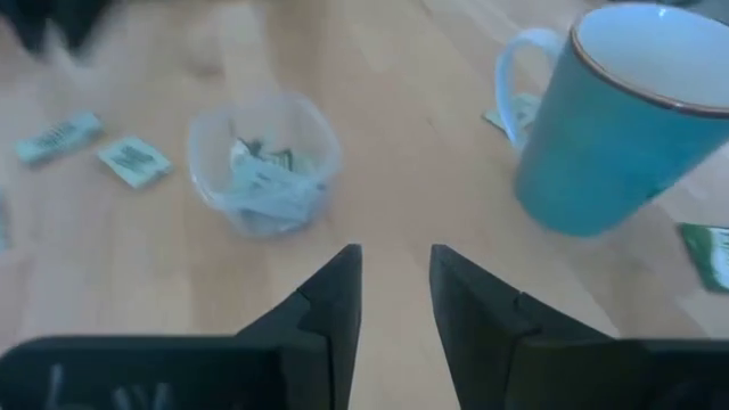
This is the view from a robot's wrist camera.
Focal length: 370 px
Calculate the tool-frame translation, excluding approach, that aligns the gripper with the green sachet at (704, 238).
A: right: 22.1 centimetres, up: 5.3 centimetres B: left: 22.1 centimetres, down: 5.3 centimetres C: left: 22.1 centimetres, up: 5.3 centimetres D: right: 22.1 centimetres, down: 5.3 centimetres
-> D
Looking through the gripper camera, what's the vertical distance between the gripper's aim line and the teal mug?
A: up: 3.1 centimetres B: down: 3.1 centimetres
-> A
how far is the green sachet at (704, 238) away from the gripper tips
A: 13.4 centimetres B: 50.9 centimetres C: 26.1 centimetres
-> C
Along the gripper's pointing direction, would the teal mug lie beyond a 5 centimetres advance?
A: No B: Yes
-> B
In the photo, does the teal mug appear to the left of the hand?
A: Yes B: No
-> B
